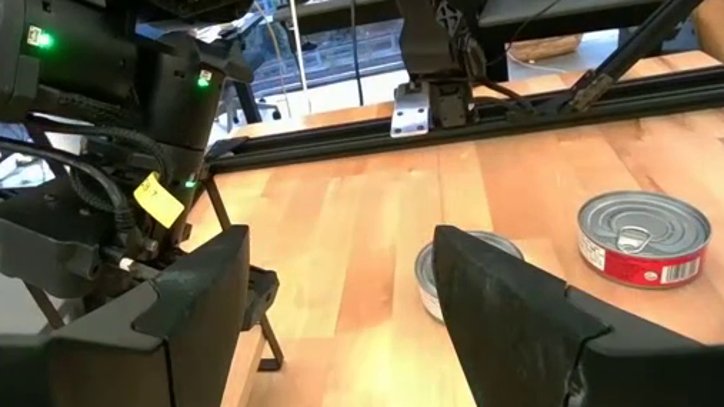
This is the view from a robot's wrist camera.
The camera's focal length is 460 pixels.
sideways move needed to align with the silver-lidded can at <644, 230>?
right: 25 centimeters
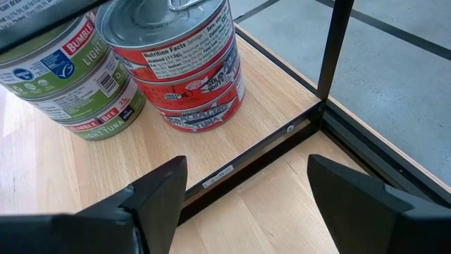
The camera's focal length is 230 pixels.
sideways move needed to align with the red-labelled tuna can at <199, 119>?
left: 3 centimeters
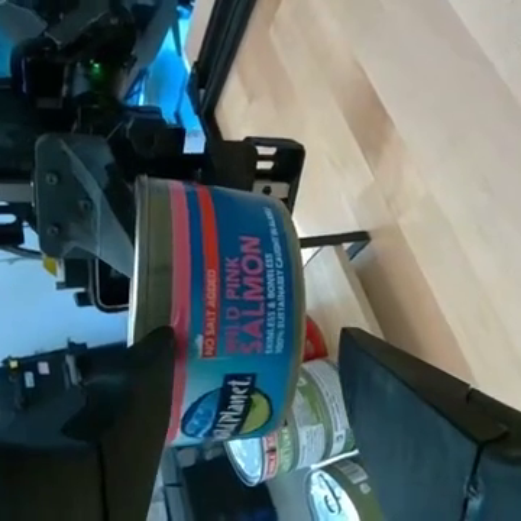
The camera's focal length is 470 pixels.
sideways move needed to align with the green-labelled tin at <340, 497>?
right: 9 centimeters
